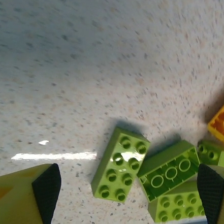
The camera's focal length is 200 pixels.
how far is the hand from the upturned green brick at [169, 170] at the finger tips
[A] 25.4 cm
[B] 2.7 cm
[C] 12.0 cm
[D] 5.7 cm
[C] 12.0 cm
